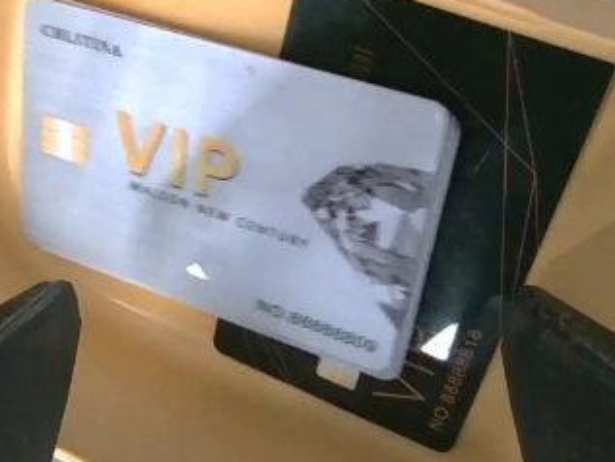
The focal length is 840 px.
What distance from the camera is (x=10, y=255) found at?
0.178m

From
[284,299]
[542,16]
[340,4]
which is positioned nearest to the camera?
[542,16]

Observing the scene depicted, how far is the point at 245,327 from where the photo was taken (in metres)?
0.166

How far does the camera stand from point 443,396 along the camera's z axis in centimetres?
16.0

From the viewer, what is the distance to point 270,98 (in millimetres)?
146

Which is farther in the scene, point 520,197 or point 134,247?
point 134,247

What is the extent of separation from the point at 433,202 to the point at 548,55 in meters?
0.030

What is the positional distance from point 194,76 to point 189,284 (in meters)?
0.042

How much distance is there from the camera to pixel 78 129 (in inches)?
6.50

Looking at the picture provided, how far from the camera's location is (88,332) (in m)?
0.175

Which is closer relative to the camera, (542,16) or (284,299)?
(542,16)

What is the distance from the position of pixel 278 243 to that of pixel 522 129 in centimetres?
4.8

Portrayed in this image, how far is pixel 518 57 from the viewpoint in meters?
0.133

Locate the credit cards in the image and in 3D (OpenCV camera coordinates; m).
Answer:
(235, 181), at (-0.013, -0.009, 0.154)

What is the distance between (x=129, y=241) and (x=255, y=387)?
0.127 feet

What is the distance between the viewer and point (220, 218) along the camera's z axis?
0.158m

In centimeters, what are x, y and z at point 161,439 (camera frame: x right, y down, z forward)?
(-2.8, 4.0, 16.1)

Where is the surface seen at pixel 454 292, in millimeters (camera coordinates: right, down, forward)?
(26, 11, 151)
